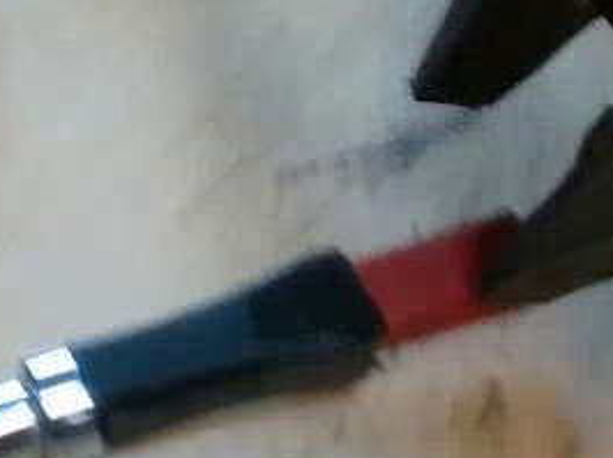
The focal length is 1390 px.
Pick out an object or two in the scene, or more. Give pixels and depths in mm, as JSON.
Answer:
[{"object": "handle", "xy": [210, 344], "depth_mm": 310}]

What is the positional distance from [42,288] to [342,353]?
3.15 inches

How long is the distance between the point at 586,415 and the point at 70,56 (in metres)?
0.169

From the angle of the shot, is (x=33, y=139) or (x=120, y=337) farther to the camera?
(x=33, y=139)

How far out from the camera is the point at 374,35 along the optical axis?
413 mm

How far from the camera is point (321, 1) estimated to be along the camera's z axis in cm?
41.8

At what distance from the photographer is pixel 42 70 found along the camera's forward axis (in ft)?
1.265

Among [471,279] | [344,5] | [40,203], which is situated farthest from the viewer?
[344,5]

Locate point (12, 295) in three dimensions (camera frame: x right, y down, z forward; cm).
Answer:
(-7.2, 1.6, 34.1)

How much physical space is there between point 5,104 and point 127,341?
0.098m

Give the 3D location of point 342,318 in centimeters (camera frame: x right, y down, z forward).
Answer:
(0.8, 2.0, 31.8)

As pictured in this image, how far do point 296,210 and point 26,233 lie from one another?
7.1 centimetres

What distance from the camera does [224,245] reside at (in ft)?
1.185

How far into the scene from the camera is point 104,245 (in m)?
0.355

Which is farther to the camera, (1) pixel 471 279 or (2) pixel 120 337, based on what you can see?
(1) pixel 471 279

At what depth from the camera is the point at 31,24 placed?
1.294 feet

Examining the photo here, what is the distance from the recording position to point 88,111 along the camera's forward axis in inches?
14.95

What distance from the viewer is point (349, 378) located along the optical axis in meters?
0.335
